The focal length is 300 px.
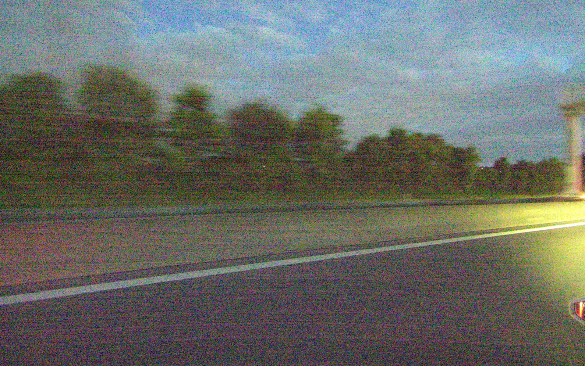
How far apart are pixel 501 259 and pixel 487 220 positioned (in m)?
5.03

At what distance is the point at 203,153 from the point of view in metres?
31.2

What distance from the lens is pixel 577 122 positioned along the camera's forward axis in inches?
730

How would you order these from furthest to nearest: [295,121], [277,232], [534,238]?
1. [295,121]
2. [534,238]
3. [277,232]

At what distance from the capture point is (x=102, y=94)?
5.53 m

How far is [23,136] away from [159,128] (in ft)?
31.2

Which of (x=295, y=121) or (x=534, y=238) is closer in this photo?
(x=534, y=238)

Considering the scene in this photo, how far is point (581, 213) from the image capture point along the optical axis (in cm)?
1448

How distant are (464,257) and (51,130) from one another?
2928cm

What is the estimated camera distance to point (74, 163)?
2493 centimetres

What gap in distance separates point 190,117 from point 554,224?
26389mm

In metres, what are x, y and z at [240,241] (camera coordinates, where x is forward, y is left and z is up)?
(5.80, 1.04, -1.05)

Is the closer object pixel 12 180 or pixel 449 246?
pixel 449 246

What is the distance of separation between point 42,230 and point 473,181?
196ft

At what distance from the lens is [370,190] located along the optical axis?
40.3 metres

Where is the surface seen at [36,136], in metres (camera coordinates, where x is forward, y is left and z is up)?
(22.25, 19.15, 3.50)

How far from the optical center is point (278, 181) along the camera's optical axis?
3296 centimetres

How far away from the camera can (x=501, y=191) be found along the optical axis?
56.3m

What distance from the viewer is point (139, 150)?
26.4m

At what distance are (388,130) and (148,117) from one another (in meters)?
32.2

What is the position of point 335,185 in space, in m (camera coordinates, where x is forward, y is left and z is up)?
(37.70, -5.13, -0.06)

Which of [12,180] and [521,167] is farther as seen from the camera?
[521,167]

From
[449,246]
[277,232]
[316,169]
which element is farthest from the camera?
[316,169]
